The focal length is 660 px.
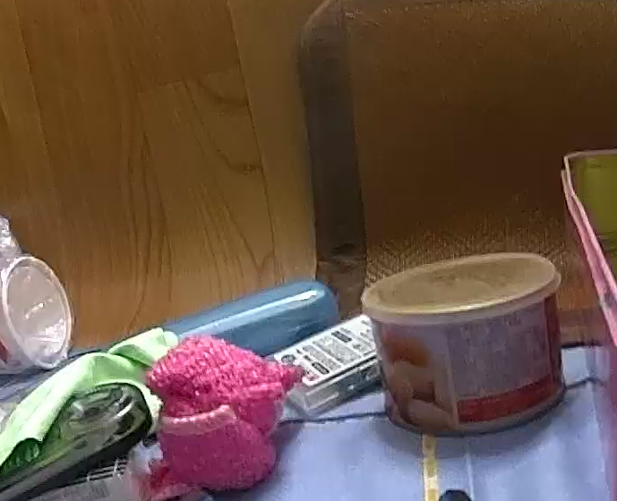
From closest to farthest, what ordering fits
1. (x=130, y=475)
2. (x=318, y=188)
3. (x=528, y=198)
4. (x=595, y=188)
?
(x=130, y=475) → (x=595, y=188) → (x=528, y=198) → (x=318, y=188)

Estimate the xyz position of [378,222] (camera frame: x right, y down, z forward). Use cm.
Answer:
(5.1, -2.1, 48.6)

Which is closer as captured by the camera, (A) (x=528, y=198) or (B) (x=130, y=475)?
(B) (x=130, y=475)

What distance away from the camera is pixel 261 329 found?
1.176 feet

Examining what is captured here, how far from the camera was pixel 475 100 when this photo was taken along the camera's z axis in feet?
1.509

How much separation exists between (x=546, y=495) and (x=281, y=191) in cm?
36.4

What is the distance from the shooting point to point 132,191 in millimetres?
538

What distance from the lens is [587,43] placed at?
44.0 cm

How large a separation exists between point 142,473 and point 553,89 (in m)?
0.373

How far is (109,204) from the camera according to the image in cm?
54.1

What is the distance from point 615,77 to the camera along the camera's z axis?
1.433ft

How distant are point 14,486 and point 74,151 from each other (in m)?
0.366

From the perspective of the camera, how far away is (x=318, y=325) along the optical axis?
36.8 cm

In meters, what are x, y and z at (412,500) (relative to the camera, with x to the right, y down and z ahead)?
(0.036, 0.085, 0.215)

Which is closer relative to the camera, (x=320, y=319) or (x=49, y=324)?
(x=320, y=319)

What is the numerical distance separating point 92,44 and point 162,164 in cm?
11.8

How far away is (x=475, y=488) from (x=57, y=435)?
0.525 feet

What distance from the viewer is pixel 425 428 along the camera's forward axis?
10.18 inches

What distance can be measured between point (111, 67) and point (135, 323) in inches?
8.25

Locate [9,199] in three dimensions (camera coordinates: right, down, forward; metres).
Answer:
(-0.261, -0.051, 0.546)

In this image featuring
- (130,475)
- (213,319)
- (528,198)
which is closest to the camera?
(130,475)

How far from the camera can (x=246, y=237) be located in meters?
0.532

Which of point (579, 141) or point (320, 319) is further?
point (579, 141)
